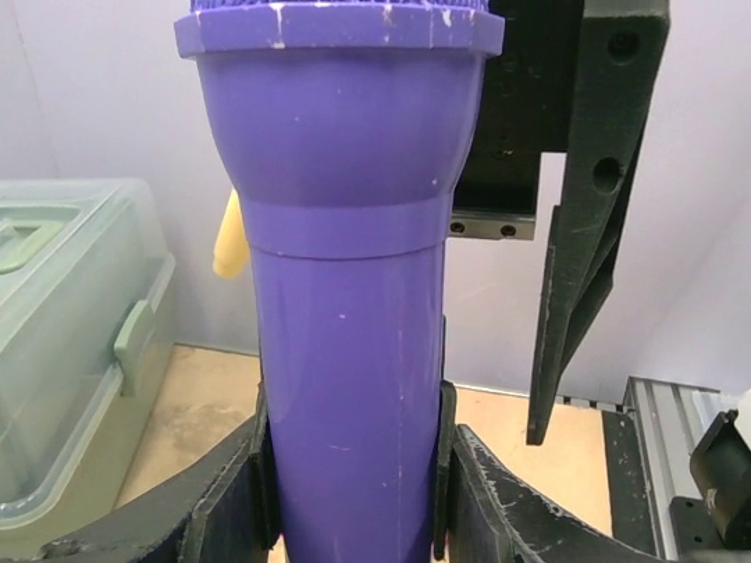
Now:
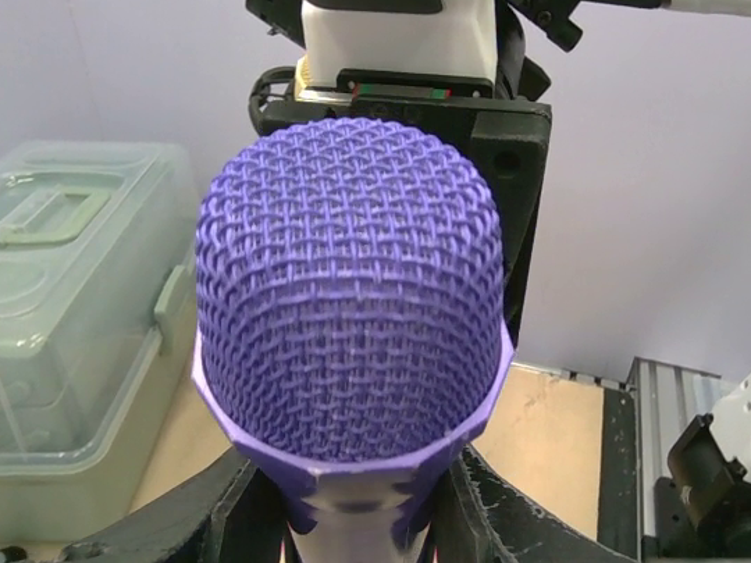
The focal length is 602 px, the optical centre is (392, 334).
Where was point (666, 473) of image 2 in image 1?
[682, 489]
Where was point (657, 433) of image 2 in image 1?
[663, 452]
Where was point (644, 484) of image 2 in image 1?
[658, 507]
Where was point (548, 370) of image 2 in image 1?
hidden
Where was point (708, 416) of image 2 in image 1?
[732, 411]
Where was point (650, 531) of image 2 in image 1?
[671, 556]
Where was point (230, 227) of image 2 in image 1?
moved
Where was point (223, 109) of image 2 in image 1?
[187, 148]
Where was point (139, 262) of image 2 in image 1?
[96, 294]
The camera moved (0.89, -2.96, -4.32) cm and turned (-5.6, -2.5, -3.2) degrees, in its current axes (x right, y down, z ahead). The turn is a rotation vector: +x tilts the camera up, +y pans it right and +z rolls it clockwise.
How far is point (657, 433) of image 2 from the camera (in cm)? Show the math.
In image 1: (663, 452)
Lens distortion: small
With the camera's turn undone = (663, 452) rotated by (5.6, 2.5, 3.2) degrees = (685, 409)
Parallax in x = 685 − 657 = 28 px
Pixels from centre = 685 − 392 = 293 px
Depth = (focal length × move right − pixels from centre × move ahead) ÷ parallax = (602 × 0.89 − 293 × (-4.32)) ÷ 28 = (535.78 − (-1265.76)) ÷ 28 = 1801.54 ÷ 28 = 64.3 cm
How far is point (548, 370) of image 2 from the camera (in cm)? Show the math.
In image 1: hidden, so can't triangulate
Depth by eye ≈ 75.8 cm
